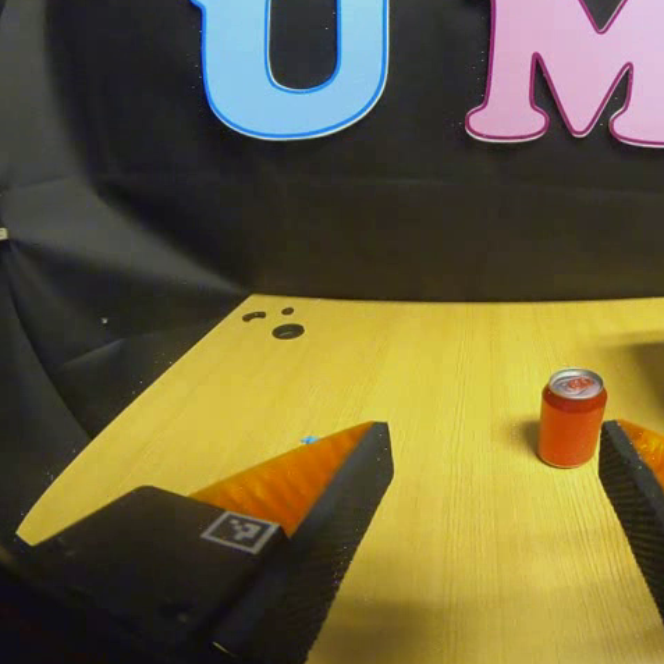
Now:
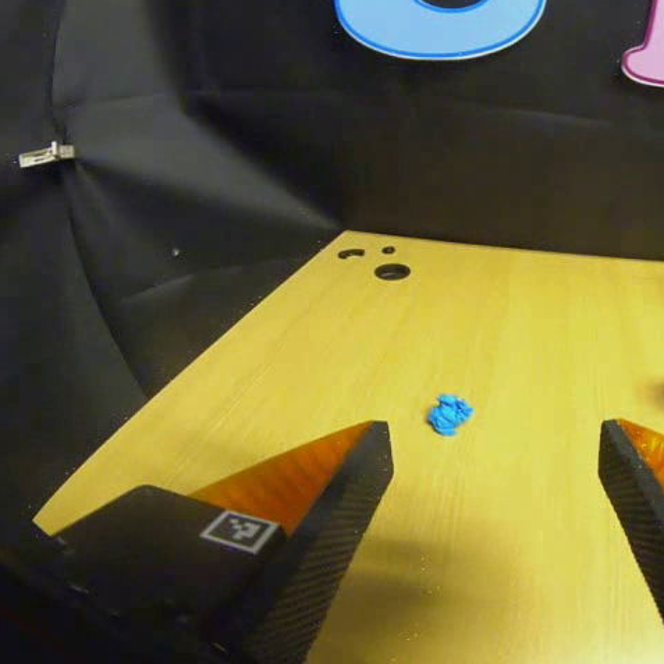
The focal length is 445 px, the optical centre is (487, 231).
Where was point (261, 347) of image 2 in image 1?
[174, 405]
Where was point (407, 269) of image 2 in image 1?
[301, 328]
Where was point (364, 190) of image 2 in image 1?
[259, 257]
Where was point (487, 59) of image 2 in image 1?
[341, 134]
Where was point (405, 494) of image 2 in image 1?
hidden
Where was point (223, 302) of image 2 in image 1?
[152, 365]
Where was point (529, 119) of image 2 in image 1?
[387, 183]
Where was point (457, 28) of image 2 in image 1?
[310, 107]
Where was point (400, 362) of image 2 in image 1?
[286, 412]
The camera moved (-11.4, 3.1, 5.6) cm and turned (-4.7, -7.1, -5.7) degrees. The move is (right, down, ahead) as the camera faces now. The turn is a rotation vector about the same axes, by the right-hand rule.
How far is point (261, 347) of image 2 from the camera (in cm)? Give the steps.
Match in image 1: (174, 405)
Lens distortion: too large to triangulate
Depth ≈ 44.0 cm
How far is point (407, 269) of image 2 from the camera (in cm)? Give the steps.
Match in image 1: (301, 328)
Lens distortion: too large to triangulate
Depth ≈ 65.5 cm
